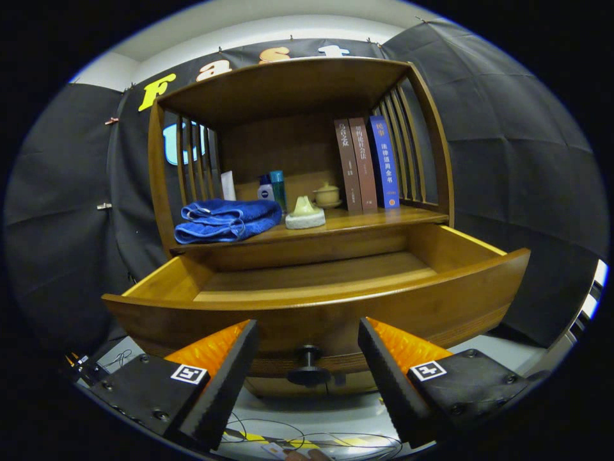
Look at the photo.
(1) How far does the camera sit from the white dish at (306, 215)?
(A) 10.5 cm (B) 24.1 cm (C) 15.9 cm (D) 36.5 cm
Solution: D
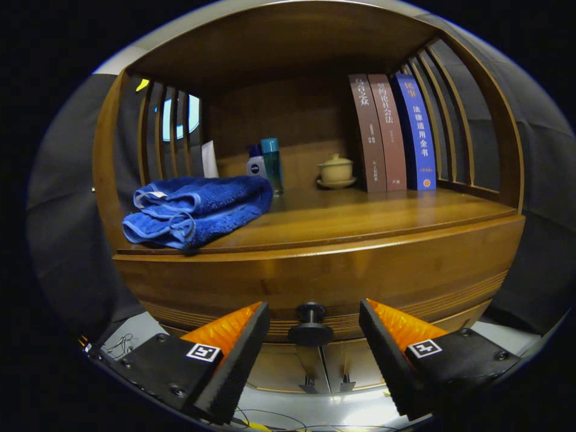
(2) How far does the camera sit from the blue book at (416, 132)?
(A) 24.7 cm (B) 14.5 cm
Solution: A
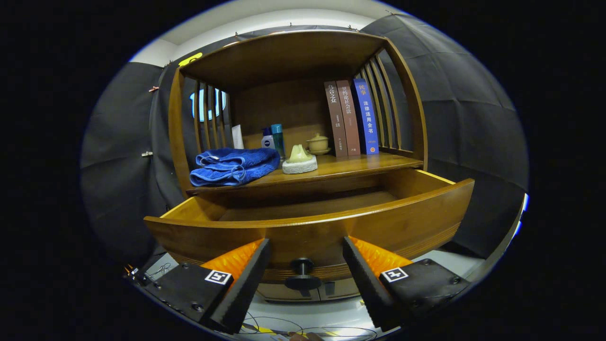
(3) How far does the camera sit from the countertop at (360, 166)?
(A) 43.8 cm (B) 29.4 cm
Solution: B
